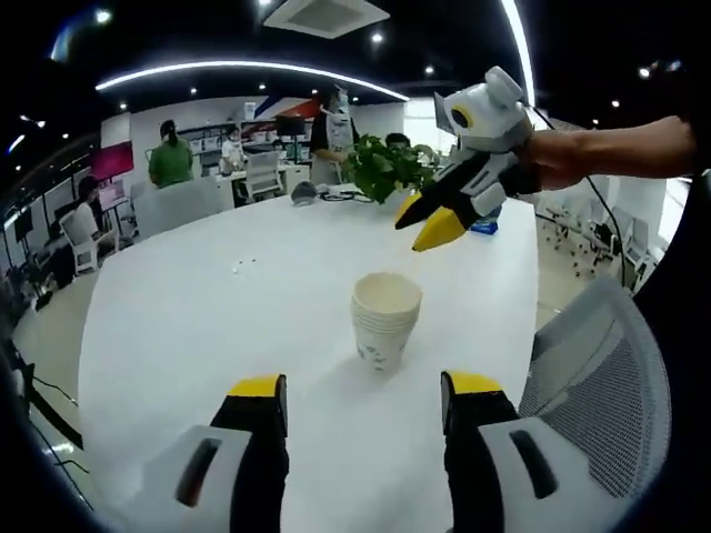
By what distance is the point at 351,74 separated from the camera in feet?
12.292

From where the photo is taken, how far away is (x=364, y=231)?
72.1 centimetres

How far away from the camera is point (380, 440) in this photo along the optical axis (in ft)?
0.649

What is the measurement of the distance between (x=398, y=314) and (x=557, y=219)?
5081 mm

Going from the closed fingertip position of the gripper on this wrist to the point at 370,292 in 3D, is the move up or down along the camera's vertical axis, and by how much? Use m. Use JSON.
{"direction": "up", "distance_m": 0.022}

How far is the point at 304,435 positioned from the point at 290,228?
65.1 cm

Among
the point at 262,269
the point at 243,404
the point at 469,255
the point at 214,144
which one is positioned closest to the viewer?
the point at 243,404

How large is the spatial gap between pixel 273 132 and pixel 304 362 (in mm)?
5528

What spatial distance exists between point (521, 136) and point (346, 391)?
34.3 cm

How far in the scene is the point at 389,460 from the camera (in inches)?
6.92

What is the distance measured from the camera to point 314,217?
0.854 metres

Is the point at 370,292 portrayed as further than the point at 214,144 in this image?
No

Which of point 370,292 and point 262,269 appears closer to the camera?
point 370,292

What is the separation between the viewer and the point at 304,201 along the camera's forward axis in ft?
3.310

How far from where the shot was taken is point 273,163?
8.726ft

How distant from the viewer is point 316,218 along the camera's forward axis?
33.23 inches

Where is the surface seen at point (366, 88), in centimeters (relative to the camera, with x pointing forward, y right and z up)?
(461.2, 13.5, 442.3)

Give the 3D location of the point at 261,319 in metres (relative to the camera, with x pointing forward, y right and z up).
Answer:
(0.361, -0.165, -0.089)

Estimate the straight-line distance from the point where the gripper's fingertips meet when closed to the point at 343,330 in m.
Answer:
0.233

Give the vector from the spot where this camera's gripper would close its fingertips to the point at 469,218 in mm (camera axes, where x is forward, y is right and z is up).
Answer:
(77, 105, 96)

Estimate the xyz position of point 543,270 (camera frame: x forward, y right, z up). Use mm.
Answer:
(2185, 2194, -50)

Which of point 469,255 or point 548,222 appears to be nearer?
point 469,255

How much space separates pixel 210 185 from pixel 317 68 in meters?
4.013

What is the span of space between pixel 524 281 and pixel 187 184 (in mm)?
1301

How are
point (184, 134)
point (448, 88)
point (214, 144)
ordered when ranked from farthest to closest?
point (448, 88)
point (214, 144)
point (184, 134)

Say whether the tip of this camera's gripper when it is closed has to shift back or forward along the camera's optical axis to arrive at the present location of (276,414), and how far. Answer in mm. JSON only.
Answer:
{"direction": "back", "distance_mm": 53}

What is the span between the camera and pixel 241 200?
271.7 centimetres
